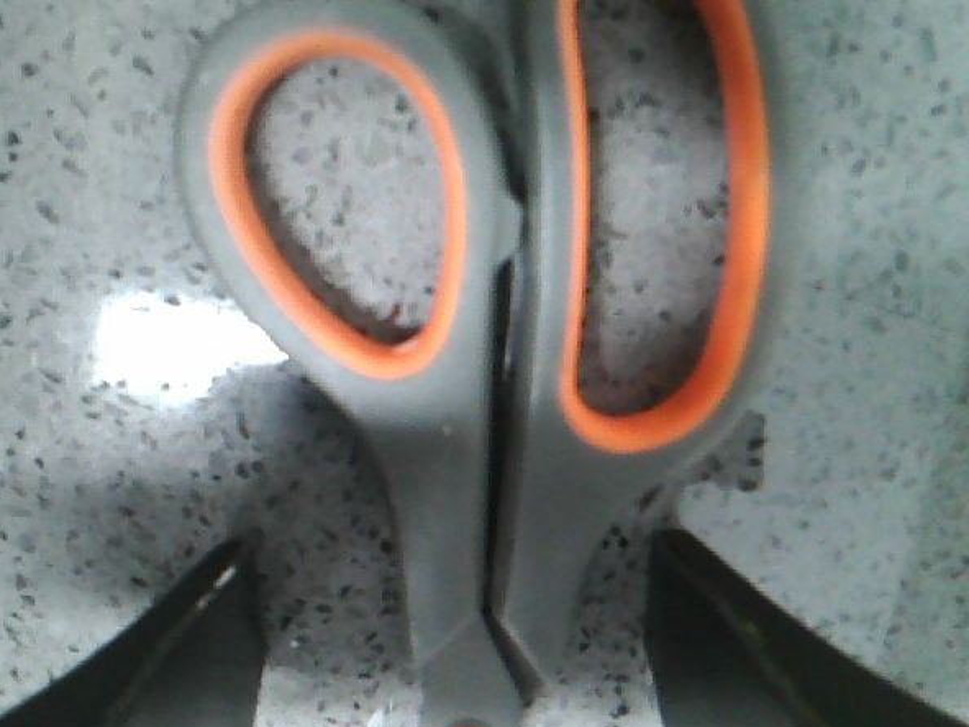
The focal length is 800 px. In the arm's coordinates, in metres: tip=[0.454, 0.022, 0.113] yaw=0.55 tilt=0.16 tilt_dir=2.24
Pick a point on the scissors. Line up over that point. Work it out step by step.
Scissors: at (487, 475)
Going straight down, the gripper lands at: (455, 593)
Gap right in the picture ≈ 0.005 m
Gap up in the picture ≈ 0.018 m
Picture right, in the arm's axes = (cos(yaw), sin(yaw)) = (cos(0.55), sin(0.55)) = (0.853, 0.523)
Picture up, in the arm's axes = (-sin(yaw), cos(yaw)) = (-0.523, 0.853)
Move = gap right × picture right + gap up × picture up = 0.005 × (0.853, 0.523) + 0.018 × (-0.523, 0.853) = (-0.005, 0.018) m
New position = tip + move = (0.454, 0.022) + (-0.005, 0.018) = (0.449, 0.040) m
Length of the move = √((-0.005)² + 0.018²) = 0.019 m
Lined up before the move (within 0.02 m)? 0.019 < 0.02, so yes
